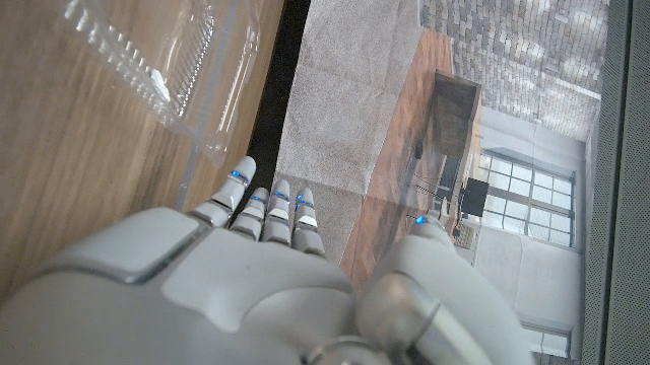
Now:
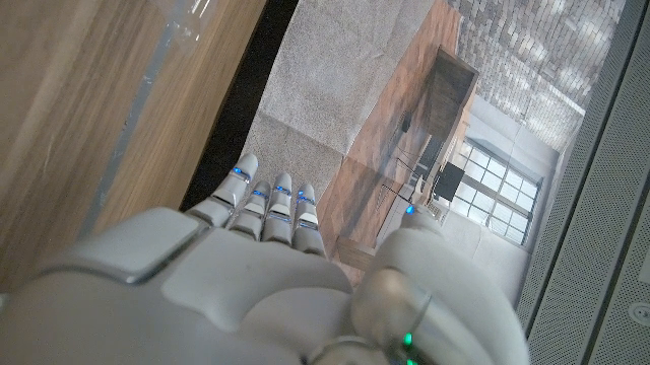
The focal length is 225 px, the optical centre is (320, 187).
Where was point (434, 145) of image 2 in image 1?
[451, 164]
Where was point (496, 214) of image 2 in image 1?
[533, 220]
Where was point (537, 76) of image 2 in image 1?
[541, 73]
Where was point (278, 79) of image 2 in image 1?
[290, 139]
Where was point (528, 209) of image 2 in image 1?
[567, 207]
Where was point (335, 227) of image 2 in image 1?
[367, 267]
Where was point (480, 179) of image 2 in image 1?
[507, 188]
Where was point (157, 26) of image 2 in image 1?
[188, 143]
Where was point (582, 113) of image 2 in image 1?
[598, 97]
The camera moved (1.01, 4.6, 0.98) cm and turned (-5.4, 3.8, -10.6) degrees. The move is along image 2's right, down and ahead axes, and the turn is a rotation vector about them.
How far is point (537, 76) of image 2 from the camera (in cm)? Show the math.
Same point in image 1: (541, 73)
Lens distortion: small, but non-square pixels can throw off triangulation
Depth ≈ 57.5 cm
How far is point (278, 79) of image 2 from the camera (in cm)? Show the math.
Same point in image 1: (290, 139)
Lens distortion: small, but non-square pixels can throw off triangulation
Depth ≈ 43.7 cm
